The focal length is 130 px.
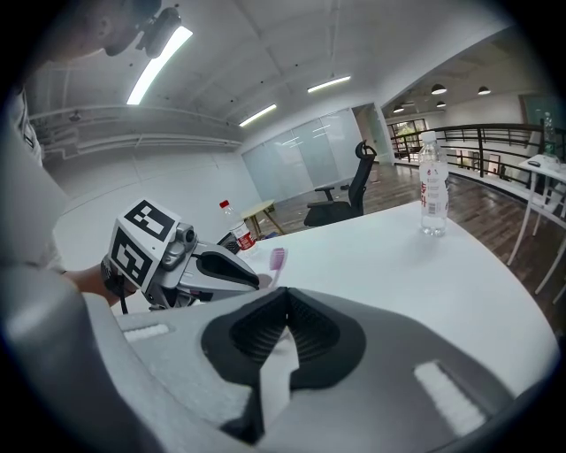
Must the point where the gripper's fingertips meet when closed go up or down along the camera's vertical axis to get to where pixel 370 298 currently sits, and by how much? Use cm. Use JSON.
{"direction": "down", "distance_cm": 7.4}

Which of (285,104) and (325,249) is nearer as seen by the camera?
(325,249)

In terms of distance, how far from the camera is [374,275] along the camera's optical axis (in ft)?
0.730

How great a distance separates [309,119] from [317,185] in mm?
2256

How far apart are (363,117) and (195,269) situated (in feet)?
19.930

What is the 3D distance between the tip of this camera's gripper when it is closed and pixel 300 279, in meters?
0.216

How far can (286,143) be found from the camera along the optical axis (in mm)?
4191

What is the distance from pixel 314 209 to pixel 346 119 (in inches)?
160.83

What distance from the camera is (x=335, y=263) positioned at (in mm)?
303

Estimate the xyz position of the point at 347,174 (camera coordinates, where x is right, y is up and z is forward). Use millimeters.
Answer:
(2040, 1713, 4252)

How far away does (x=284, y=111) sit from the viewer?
3677mm

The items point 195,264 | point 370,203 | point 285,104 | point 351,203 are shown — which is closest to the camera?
point 195,264

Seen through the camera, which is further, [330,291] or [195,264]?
[330,291]

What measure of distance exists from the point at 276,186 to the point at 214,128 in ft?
9.537

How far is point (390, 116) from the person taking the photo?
3.163 m

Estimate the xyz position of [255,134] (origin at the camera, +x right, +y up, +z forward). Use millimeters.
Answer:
(-1190, 3209, 4204)

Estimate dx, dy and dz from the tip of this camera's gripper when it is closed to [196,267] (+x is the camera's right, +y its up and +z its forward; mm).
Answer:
(-101, 1, 29)

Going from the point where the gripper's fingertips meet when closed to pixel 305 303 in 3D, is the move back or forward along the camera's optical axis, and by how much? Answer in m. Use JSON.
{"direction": "back", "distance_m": 0.026}

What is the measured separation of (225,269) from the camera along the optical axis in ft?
0.593

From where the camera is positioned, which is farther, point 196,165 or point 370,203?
point 196,165

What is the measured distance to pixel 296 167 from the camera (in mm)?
4496

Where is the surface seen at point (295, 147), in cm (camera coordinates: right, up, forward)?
(25.9, 262.7, 418.6)

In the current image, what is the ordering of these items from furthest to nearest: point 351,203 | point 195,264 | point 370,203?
point 370,203, point 351,203, point 195,264

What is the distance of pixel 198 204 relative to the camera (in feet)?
9.298

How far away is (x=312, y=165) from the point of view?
4365mm

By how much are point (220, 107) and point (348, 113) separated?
390.0cm

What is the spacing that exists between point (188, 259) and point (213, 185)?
3937 millimetres
